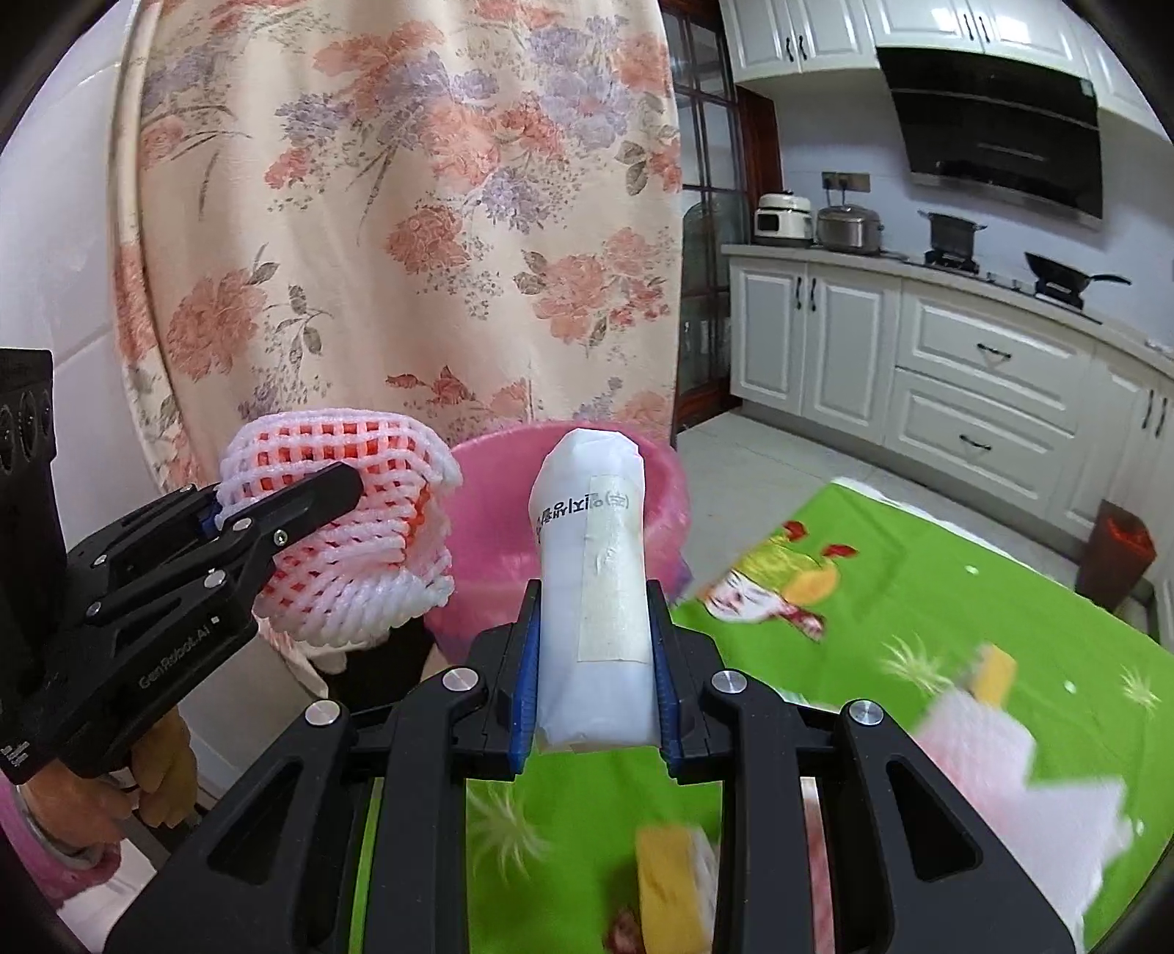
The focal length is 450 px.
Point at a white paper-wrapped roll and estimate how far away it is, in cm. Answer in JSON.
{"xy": [596, 687], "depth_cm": 8.3}
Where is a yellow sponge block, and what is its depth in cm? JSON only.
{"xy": [658, 862], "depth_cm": 13.5}
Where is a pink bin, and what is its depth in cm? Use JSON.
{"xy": [495, 551], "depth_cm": 48.3}
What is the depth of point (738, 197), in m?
1.828
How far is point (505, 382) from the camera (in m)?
0.463
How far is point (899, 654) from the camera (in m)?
0.243
